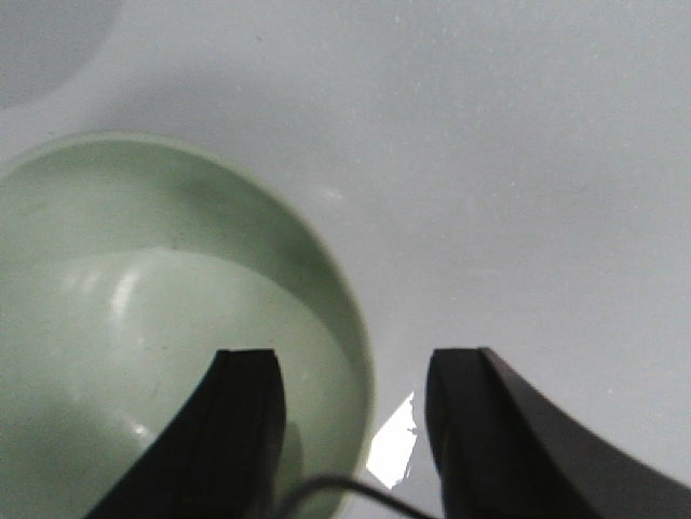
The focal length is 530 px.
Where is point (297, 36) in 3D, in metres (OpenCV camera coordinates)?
(-0.015, -0.073, 0.185)

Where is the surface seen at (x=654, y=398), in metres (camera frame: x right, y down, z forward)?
(0.104, 0.050, 0.179)

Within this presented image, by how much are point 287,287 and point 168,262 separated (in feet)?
0.158

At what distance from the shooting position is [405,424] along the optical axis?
194mm

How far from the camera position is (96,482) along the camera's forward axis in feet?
0.609

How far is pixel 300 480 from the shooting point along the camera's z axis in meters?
0.167

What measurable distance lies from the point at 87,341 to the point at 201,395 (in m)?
0.126

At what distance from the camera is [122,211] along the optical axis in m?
0.178

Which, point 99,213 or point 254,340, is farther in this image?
point 254,340

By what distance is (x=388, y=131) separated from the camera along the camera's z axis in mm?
184

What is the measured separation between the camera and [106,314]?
0.202m

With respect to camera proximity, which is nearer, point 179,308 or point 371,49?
point 371,49

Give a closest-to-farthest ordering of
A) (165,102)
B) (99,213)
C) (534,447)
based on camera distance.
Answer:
(534,447) → (99,213) → (165,102)

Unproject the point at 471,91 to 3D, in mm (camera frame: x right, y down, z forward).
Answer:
(43, -52, 178)

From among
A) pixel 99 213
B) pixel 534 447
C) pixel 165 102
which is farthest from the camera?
pixel 165 102

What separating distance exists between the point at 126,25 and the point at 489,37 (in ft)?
0.419

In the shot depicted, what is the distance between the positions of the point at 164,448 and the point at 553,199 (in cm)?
14.5

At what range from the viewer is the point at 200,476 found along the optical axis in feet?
0.247

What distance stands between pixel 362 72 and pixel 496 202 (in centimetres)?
6.4

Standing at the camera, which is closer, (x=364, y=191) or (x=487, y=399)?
(x=487, y=399)

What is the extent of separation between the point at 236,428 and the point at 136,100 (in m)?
0.151

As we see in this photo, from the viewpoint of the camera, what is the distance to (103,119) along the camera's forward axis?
20.0 cm

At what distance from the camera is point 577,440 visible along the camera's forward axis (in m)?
0.077
